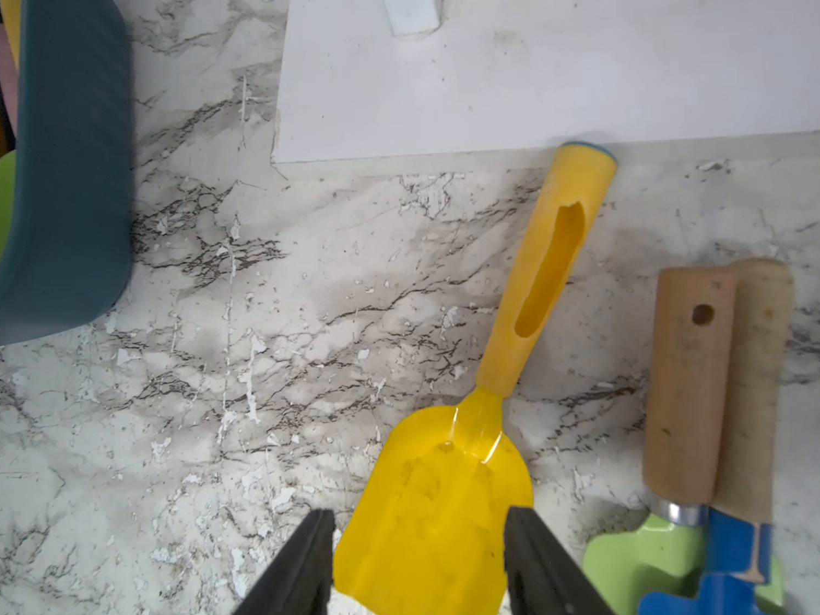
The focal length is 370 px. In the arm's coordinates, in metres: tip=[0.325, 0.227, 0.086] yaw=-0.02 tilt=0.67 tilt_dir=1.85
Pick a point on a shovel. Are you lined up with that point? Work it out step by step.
Shovel: at (420, 547)
Where the gripper would land if lowered vertically: (447, 477)
Offset right in the image ≈ -0.009 m
Offset up in the image ≈ -0.022 m
Image right, in the arm's axes = (cos(yaw), sin(yaw)) = (cos(-0.02), sin(-0.02)) = (1.000, -0.020)
Image up, in the arm's axes = (-sin(yaw), cos(yaw)) = (0.020, 1.000)
Move = offset right * image right + offset up * image up = -0.009 * (1.000, -0.020) + (-0.022) * (0.020, 1.000) = (-0.009, -0.022) m
Target = tip + move = (0.325, 0.227) + (-0.009, -0.022) = (0.316, 0.205) m
Distance to move = sqrt((-0.009)^2 + (-0.022)^2) = 0.024 m
Lined up (within 0.02 m)? 0.024 >= 0.02, so no
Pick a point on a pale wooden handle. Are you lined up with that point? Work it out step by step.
Pale wooden handle: at (697, 292)
Where the gripper would land if lowered vertically: (447, 477)
Offset right in the image ≈ 0.090 m
Offset up in the image ≈ 0.067 m
Image right, in the arm's axes = (cos(yaw), sin(yaw)) = (cos(-0.02), sin(-0.02)) = (1.000, -0.020)
Image up, in the arm's axes = (-sin(yaw), cos(yaw)) = (0.020, 1.000)
Move = offset right * image right + offset up * image up = 0.090 * (1.000, -0.020) + 0.067 * (0.020, 1.000) = (0.091, 0.065) m
Target = tip + move = (0.325, 0.227) + (0.091, 0.065) = (0.416, 0.292) m
Distance to move = sqrt(0.091^2 + 0.065^2) = 0.112 m
Lined up (within 0.02 m)? 0.112 >= 0.02, so no
